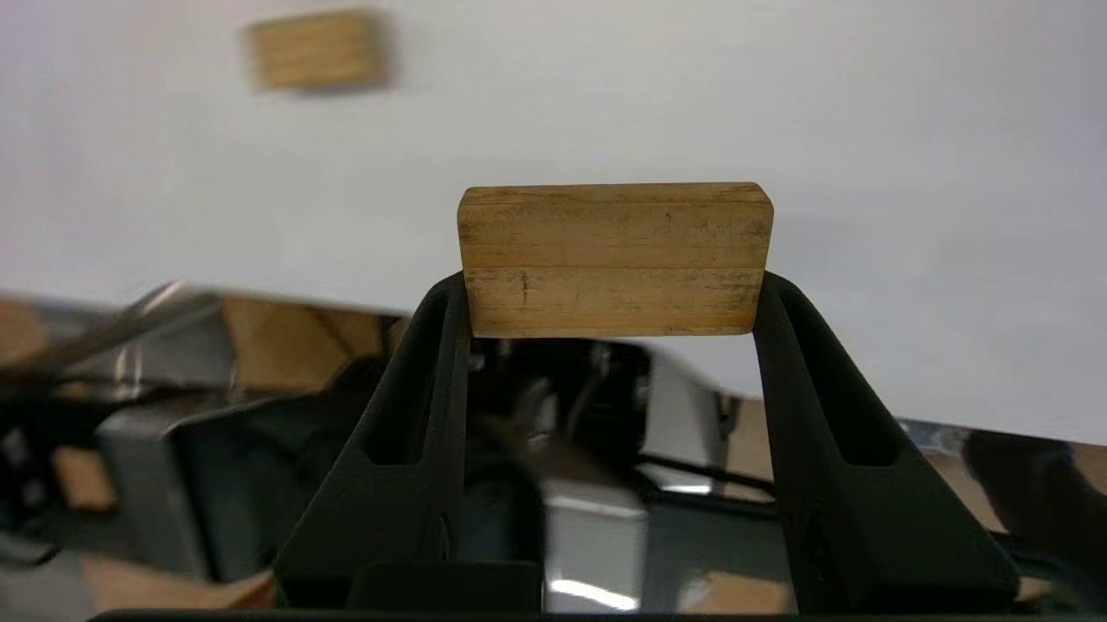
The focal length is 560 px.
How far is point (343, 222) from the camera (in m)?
0.308
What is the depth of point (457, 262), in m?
0.298
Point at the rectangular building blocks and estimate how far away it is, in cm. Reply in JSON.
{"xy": [614, 258], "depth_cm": 12.5}
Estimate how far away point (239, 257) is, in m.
0.329
